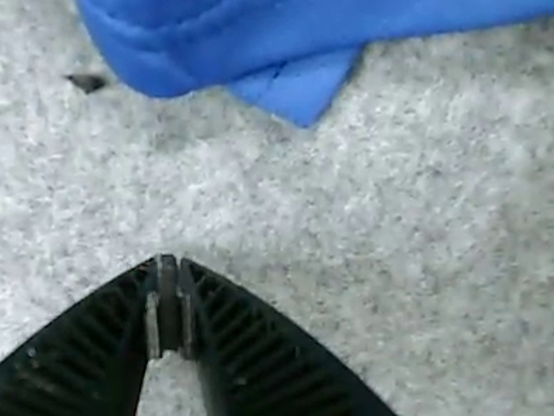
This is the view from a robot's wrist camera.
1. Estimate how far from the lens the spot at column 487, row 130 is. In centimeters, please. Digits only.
12.0
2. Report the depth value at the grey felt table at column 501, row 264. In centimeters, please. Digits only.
12.6
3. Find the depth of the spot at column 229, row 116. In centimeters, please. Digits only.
11.5
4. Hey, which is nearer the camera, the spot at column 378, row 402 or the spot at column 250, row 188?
spot at column 378, row 402
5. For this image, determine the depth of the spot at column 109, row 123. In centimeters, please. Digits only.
11.4
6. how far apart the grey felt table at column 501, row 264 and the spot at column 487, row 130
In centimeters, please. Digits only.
2.5
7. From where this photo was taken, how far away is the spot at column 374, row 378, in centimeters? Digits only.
13.0
